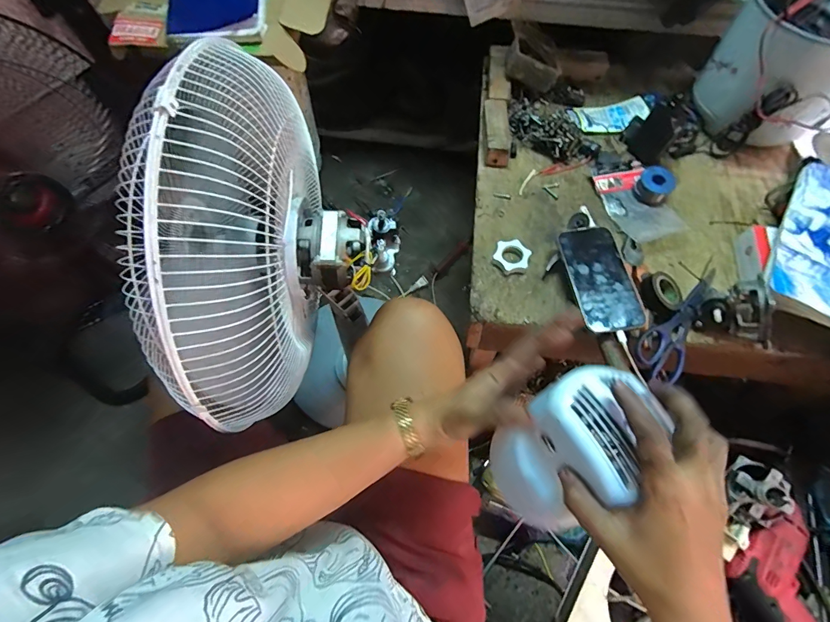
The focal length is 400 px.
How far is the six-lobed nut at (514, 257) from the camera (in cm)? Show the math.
Edges: (492, 256), (531, 255)
Real span parallel to the image plane ≈ 5.8 cm
Apparent span = √((531 - 492)² + (256 - 255)²) = 39 px
Distance = focal length × real span / apparent span = 400 × 5.8 / 39 = 59.5 cm
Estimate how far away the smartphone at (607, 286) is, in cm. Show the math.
Edges: (579, 228), (621, 330)
Real span parallel to the image plane ≈ 15.1 cm
Apparent span = √((621 - 579)² + (330 - 228)²) = 110 px
Distance = focal length × real span / apparent span = 400 × 15.1 / 110 = 54.9 cm
